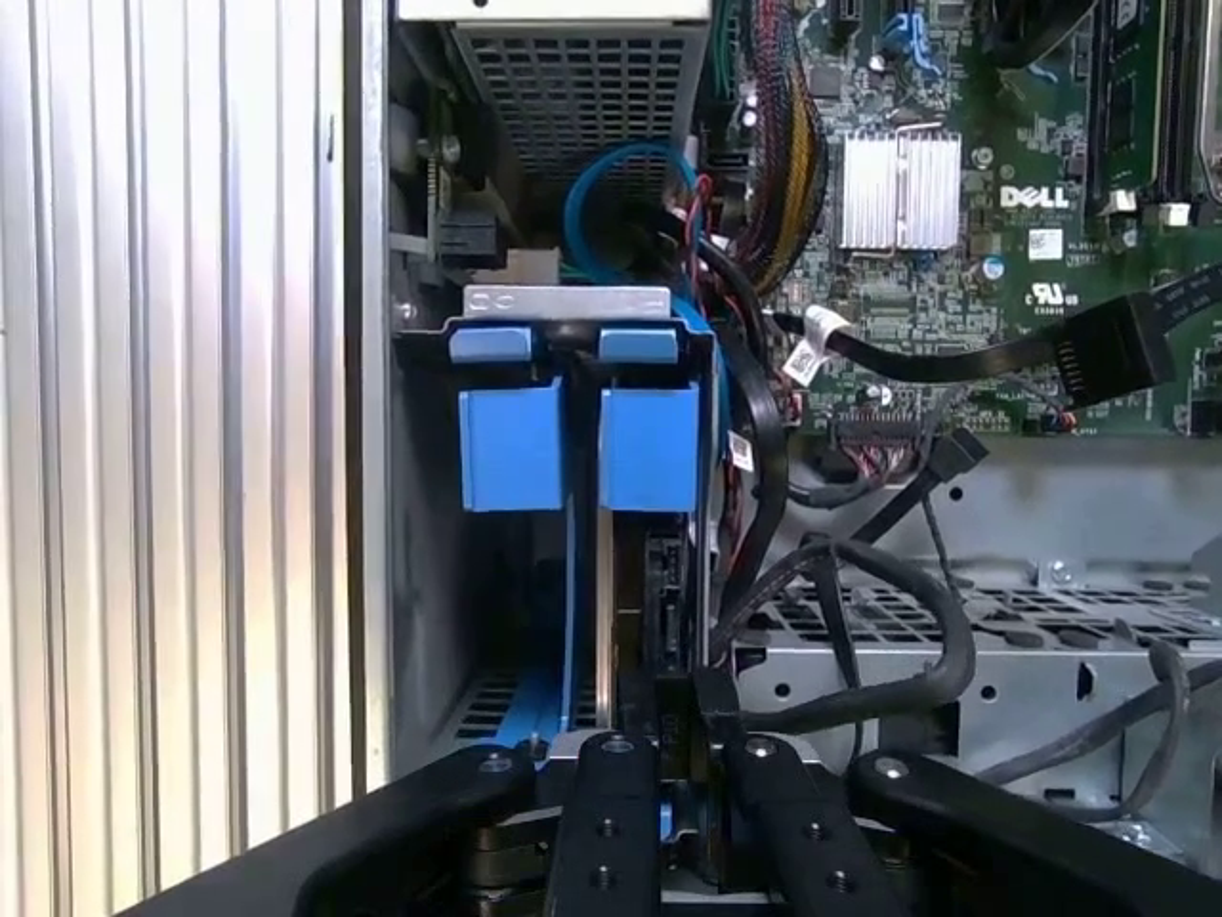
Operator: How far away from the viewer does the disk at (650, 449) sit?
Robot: 16 cm
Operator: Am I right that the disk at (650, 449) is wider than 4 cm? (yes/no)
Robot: no
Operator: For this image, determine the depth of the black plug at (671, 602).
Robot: 17 cm
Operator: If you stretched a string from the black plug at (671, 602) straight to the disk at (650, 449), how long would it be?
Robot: 4 cm
